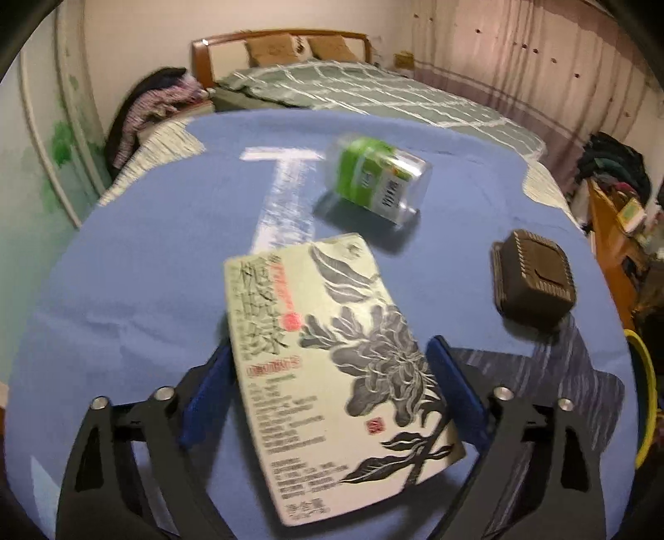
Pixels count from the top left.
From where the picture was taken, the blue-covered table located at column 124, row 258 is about 6.0 inches away.
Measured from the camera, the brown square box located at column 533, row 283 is 4.7 inches away.
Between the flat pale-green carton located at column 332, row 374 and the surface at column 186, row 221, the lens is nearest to the flat pale-green carton located at column 332, row 374.
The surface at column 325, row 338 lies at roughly 3.7 inches from the camera.
